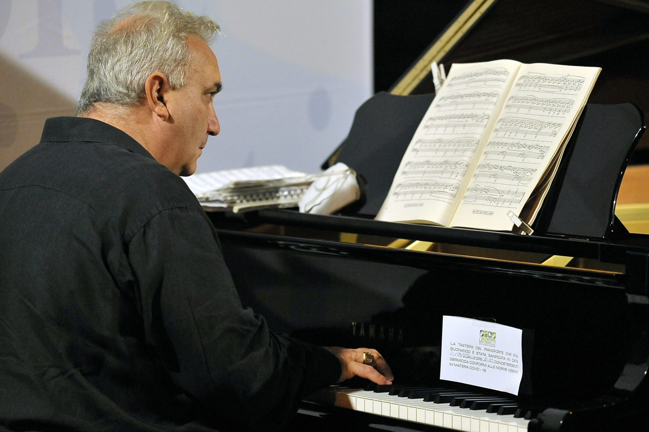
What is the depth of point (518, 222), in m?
5.90
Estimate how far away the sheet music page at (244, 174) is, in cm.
685.1
